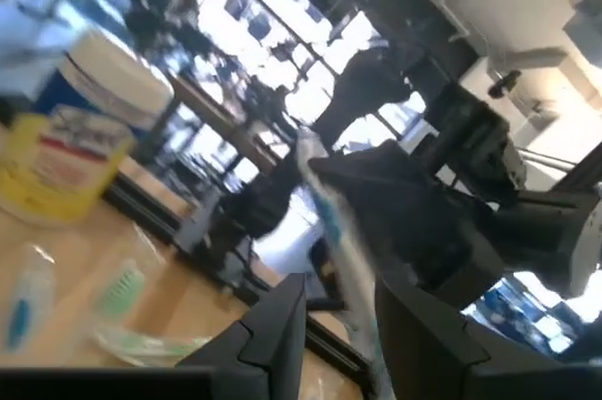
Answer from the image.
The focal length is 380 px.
side-to-side offset of the white lid at column 103, row 57 from fingertips Left: 214 mm.
As viewed from the wrist camera, by how much is the white lid at column 103, row 57 above or below the gripper's line? Up: 75 mm.
How far ahead of the fingertips is the white lid at column 103, row 57, measured along the gripper's pointing direction? 307 mm.
